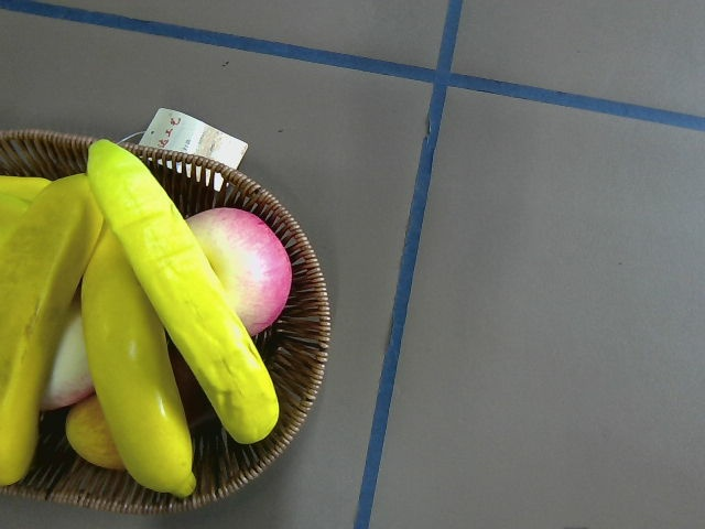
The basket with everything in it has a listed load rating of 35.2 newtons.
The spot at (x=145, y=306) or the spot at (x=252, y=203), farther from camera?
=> The spot at (x=252, y=203)
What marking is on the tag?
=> The tag has red writing on it.
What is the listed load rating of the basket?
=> The basket's listed load rating is 35.2 newtons.
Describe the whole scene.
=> A brown woven basket at the left holds several long yellow fruits that look like bananas, along with some rounder pink, white and yellowish fruits. A pale paper tag hangs off the basket's edge. The basket sits on a plain grey surface crossed by blue lines.
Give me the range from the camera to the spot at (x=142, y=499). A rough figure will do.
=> Around 0.32 metres
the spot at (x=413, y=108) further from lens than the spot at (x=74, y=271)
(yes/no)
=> Yes
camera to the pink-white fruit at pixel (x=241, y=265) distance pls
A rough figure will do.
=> Around 0.29 metres
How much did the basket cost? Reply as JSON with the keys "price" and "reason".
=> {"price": null, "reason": "The photo does not show what the basket cost, so I can't tell."}
